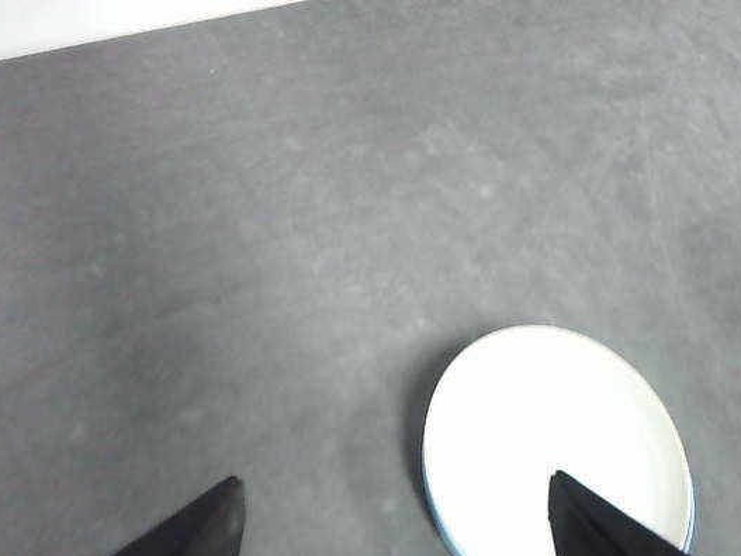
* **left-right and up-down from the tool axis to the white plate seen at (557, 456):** 11.7 cm to the right, 17.8 cm down
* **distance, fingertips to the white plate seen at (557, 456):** 37.6 cm
